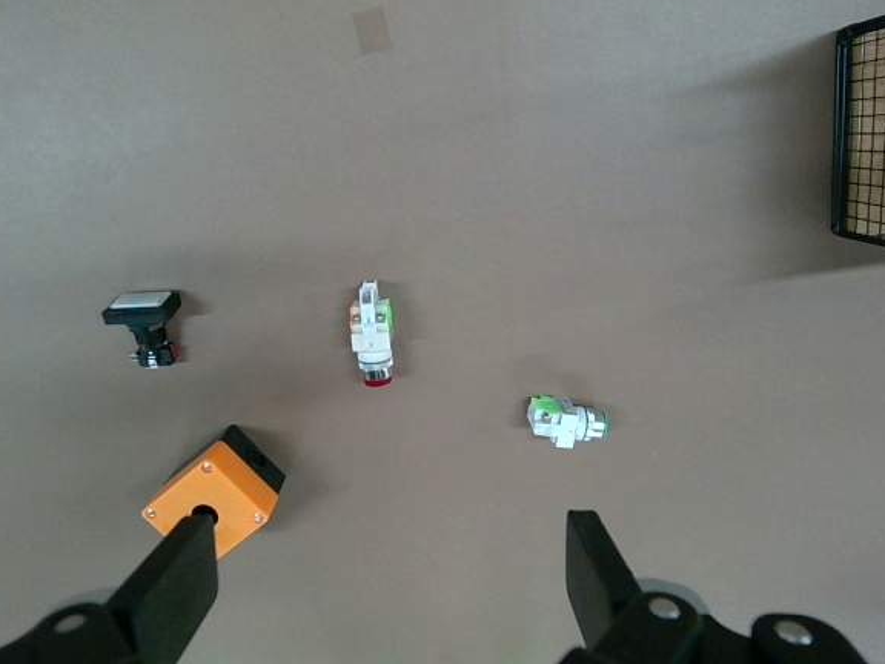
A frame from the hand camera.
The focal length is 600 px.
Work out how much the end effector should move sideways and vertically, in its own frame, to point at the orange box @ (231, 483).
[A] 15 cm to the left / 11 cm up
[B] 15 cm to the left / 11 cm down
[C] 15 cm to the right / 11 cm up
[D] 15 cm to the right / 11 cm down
B
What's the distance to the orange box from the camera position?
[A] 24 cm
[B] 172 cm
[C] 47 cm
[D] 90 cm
C
